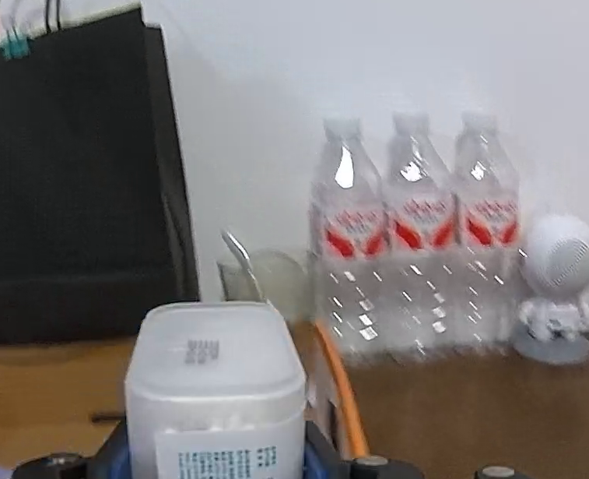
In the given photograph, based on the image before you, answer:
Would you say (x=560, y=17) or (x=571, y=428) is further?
(x=560, y=17)

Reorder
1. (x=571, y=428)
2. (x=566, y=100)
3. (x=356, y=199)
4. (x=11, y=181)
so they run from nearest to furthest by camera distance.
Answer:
(x=571, y=428) → (x=11, y=181) → (x=356, y=199) → (x=566, y=100)

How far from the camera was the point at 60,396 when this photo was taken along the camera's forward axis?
1.417 feet

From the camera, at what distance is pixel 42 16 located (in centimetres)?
49.8

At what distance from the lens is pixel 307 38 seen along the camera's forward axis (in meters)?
0.513

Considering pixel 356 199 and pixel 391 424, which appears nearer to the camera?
pixel 391 424

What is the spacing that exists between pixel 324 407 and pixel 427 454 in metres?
0.081

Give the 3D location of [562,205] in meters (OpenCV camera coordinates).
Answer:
(0.275, -0.040, 0.548)

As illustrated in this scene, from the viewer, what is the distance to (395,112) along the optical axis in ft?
1.722

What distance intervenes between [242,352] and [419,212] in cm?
39.4

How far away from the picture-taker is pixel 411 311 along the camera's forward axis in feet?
1.712

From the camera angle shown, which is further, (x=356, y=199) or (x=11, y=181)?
(x=356, y=199)

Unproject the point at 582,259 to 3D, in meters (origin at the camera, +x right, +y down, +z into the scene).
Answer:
(0.264, 0.013, 0.483)

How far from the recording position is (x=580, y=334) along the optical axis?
545mm

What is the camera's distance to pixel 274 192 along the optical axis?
541 millimetres

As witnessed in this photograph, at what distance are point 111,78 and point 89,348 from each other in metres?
0.209

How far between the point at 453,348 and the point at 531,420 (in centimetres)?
14.0

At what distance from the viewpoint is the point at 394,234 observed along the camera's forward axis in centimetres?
49.5

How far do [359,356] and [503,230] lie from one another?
176 millimetres

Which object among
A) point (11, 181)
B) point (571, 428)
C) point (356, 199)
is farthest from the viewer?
point (356, 199)

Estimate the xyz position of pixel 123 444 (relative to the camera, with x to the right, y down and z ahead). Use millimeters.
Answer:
(-33, 40, 106)

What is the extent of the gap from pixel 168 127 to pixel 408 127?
206mm

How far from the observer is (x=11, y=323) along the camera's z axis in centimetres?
43.5
